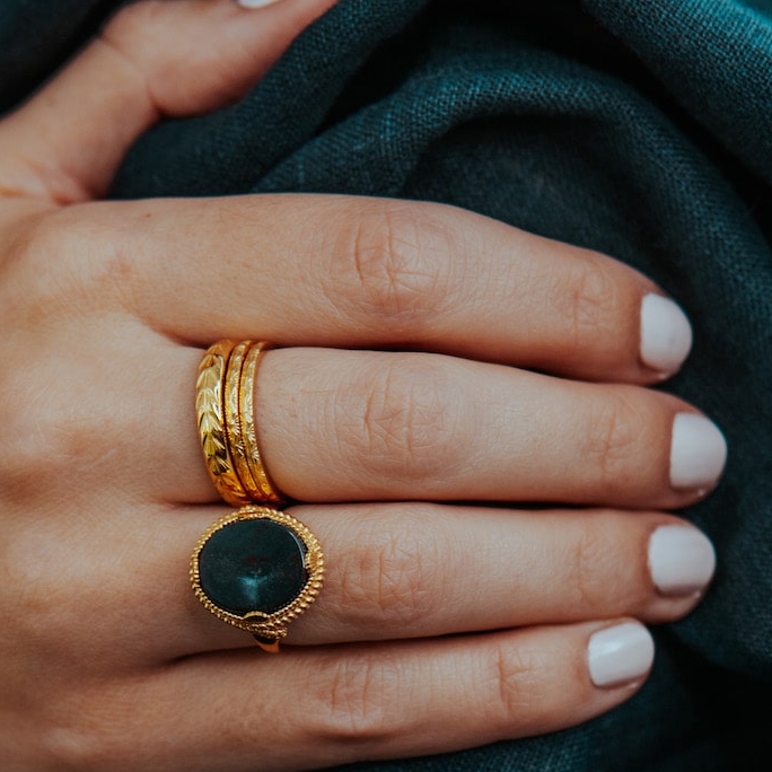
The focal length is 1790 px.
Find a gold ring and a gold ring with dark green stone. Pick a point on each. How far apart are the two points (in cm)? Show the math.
Gold ring: pixel (231, 422), depth ≈ 23.7 cm
Gold ring with dark green stone: pixel (257, 571), depth ≈ 23.2 cm
Offset across the image ≈ 2.0 cm
Depth offset = 23.7 - 23.2 = 0.5 cm
Straight-line distance = √(offset across the image² + depth offset²) = √(2.0² + 0.5²) = 2.1 cm
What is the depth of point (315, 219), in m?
0.243
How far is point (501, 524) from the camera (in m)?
0.242
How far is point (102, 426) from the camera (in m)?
0.246
